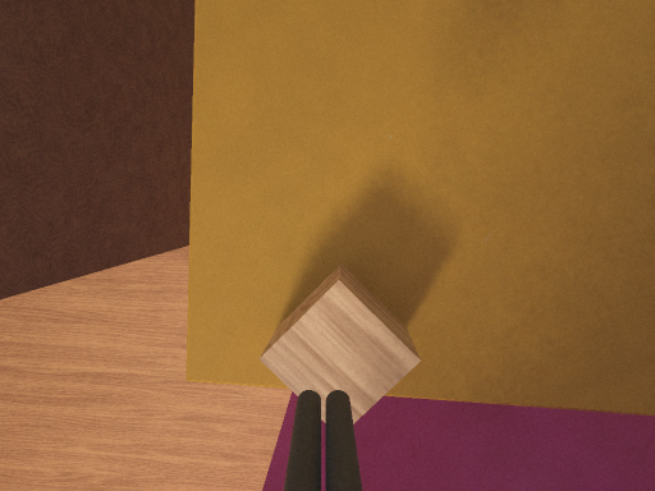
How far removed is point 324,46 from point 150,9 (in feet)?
1.968

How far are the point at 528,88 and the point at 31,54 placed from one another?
46.1 cm

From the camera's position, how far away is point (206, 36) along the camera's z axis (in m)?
0.221

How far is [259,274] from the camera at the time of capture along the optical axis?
231 mm

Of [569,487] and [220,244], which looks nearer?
[220,244]

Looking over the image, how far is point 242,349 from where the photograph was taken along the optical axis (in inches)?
9.28

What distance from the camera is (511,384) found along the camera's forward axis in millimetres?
231

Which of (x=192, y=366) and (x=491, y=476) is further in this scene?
(x=491, y=476)

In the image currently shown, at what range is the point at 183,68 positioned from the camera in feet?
2.732

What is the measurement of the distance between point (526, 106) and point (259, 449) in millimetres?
962

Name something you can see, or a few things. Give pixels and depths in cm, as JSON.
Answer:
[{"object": "cube", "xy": [342, 345], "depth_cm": 18.5}]

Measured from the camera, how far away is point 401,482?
0.622m

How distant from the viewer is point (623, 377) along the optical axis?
227mm

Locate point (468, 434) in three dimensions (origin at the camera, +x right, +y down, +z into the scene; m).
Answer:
(0.238, 0.318, 0.765)

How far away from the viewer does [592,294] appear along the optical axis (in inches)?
8.82

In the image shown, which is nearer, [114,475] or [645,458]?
[645,458]

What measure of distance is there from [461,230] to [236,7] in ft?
0.505

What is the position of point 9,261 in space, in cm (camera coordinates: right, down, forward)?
(-30.2, 1.5, 43.1)
